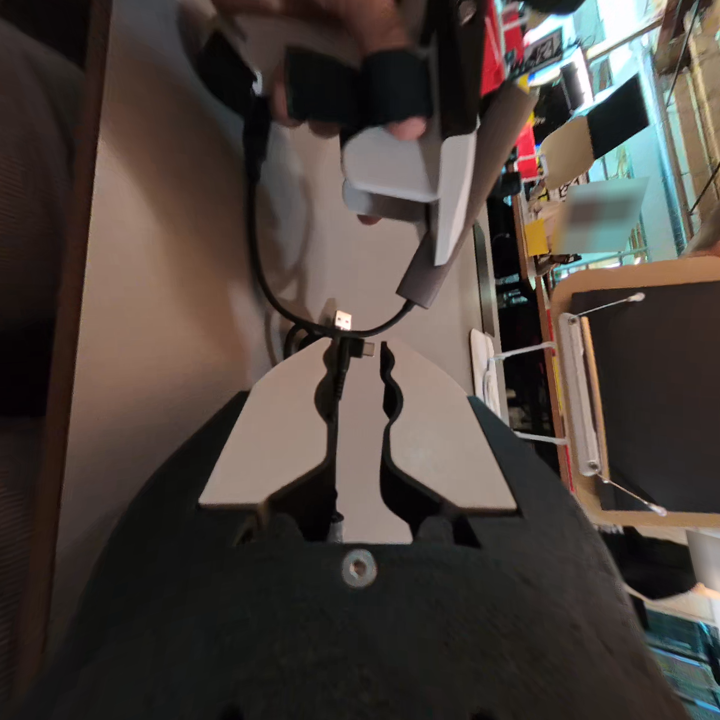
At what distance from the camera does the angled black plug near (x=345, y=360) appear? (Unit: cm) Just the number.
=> 15.5
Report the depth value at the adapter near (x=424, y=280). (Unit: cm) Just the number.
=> 16.6
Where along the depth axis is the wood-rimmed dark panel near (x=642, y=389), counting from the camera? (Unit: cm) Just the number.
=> 38.8
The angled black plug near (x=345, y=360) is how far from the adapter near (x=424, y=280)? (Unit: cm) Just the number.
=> 6.3
